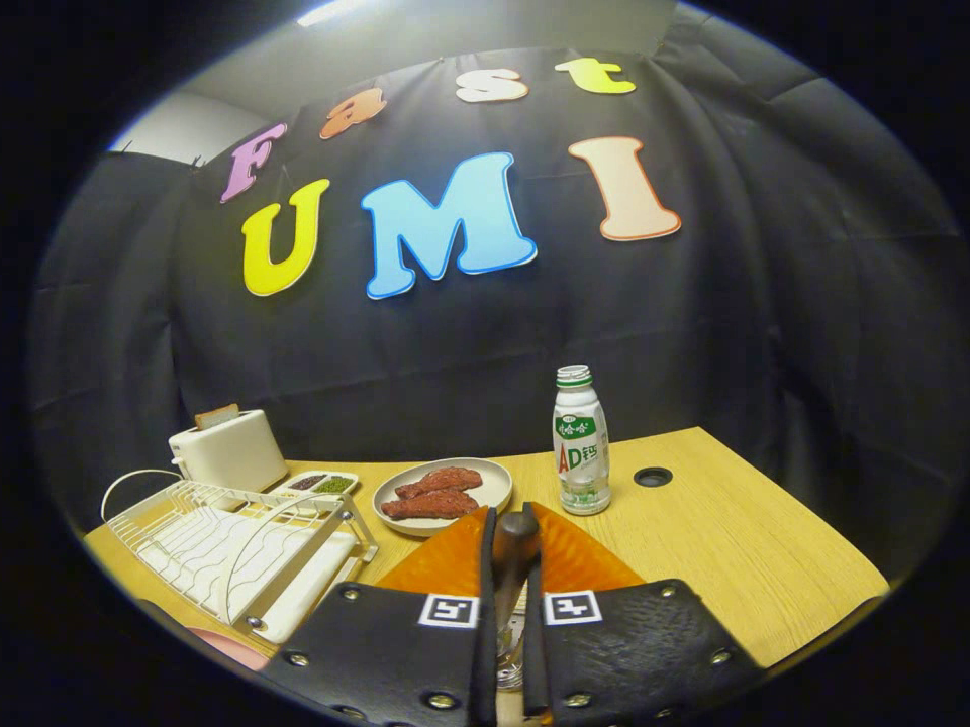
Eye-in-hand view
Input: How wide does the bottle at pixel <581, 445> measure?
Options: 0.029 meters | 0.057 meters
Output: 0.057 meters
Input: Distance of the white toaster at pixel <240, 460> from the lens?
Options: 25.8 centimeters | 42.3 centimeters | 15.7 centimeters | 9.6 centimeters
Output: 42.3 centimeters
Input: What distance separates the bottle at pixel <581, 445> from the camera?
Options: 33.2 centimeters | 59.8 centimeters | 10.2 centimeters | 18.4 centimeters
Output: 33.2 centimeters
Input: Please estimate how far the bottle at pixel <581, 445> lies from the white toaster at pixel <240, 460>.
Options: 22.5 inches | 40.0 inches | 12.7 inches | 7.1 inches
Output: 22.5 inches
